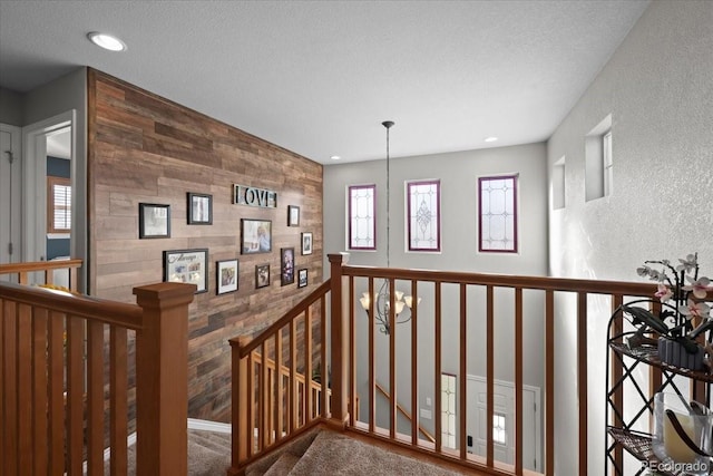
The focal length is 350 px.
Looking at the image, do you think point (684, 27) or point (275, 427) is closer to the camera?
point (684, 27)

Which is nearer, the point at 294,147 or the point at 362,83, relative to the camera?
the point at 362,83

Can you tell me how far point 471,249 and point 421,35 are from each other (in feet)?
12.1

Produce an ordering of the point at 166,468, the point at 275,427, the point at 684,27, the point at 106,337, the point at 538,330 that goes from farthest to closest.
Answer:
the point at 538,330 → the point at 106,337 → the point at 275,427 → the point at 684,27 → the point at 166,468

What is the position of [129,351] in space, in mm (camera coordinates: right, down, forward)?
(-1855, 930, 2828)

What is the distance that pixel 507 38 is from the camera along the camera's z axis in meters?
2.23

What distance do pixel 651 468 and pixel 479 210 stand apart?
444 cm

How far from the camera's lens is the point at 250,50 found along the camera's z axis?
93.4 inches

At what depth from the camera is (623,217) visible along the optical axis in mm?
2238

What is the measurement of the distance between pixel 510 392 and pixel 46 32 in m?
6.52

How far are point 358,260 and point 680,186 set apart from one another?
4.80 m

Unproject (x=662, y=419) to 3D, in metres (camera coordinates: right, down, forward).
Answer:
(1.00, 0.60, 1.13)

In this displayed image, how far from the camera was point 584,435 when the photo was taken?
1504 millimetres

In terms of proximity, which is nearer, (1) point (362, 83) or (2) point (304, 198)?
(1) point (362, 83)

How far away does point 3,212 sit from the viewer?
9.58 ft

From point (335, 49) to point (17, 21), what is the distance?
1910 millimetres

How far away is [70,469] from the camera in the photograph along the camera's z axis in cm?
108

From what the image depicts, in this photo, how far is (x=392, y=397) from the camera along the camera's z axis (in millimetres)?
1960

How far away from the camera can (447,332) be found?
5.36m

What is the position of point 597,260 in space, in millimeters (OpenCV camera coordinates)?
(1904, 176, 2729)

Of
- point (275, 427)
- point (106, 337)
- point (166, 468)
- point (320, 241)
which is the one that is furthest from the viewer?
point (320, 241)

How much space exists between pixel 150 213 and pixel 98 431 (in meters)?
2.42

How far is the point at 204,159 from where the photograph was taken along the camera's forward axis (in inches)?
145
